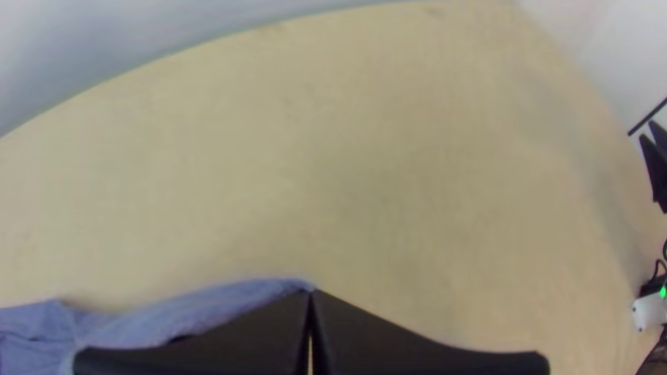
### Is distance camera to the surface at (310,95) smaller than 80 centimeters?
Yes.

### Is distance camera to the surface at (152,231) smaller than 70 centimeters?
Yes.

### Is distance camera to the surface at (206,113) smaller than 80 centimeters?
Yes.

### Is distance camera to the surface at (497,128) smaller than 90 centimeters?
Yes.

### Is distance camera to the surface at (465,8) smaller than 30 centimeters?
No.

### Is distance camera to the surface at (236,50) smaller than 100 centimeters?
Yes.

